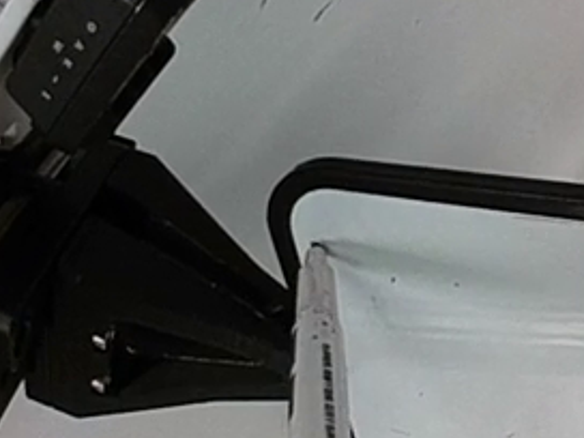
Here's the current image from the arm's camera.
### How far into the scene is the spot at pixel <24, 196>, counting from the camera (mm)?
From the viewpoint of this photo, the spot at pixel <24, 196> is 181 mm away.

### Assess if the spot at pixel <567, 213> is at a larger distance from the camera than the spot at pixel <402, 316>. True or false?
false

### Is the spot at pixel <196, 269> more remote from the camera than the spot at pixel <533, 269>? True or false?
true

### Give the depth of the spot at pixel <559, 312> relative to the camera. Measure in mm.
The spot at pixel <559, 312> has a depth from the camera of 148 mm.

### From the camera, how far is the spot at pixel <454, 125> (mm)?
The distance between the lens and the spot at pixel <454, 125> is 430 mm.

